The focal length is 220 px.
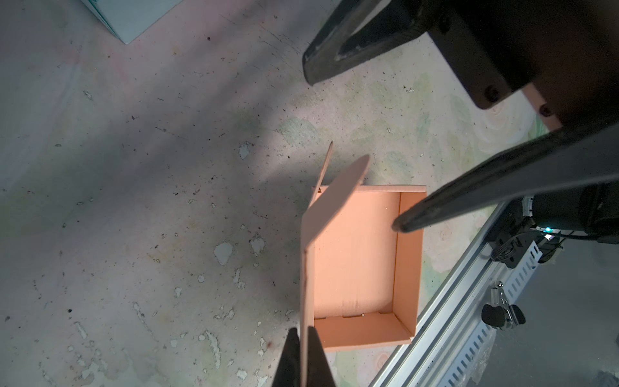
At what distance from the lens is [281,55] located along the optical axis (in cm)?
23.7

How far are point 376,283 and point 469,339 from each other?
21.6 centimetres

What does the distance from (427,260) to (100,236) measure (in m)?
0.38

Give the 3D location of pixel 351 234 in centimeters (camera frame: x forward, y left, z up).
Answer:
(23.8, -5.5, -2.4)

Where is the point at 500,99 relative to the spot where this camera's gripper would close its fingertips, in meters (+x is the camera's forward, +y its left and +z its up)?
(0.007, -0.094, 0.100)

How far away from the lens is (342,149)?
0.26m

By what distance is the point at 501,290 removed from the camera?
0.33m

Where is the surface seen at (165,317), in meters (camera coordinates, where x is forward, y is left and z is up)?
(0.215, 0.134, -0.098)

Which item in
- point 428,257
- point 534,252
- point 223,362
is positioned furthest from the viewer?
point 534,252

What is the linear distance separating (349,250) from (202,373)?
0.642 feet

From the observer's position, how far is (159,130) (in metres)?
0.21

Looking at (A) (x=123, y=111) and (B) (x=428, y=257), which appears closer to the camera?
(A) (x=123, y=111)

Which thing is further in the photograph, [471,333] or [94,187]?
[471,333]

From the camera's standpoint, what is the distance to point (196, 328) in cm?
22.3

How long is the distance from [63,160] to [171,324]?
16.8cm

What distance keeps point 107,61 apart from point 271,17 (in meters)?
0.16

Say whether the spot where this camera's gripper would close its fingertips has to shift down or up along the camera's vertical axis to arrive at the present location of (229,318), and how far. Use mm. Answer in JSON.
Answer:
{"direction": "down", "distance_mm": 55}

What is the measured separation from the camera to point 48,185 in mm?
186

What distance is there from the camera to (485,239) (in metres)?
0.34

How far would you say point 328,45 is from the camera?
84 mm

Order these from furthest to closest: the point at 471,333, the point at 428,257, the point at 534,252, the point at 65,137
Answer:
1. the point at 534,252
2. the point at 471,333
3. the point at 428,257
4. the point at 65,137

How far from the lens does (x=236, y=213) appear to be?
0.754ft

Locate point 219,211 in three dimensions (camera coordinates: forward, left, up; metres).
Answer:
(0.225, 0.084, 0.000)

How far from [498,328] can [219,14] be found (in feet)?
1.68

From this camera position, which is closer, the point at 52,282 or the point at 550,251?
the point at 52,282

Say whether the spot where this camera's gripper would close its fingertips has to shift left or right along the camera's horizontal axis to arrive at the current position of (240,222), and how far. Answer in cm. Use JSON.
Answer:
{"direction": "left", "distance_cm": 6.4}

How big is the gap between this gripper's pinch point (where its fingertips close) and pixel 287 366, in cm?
2.4
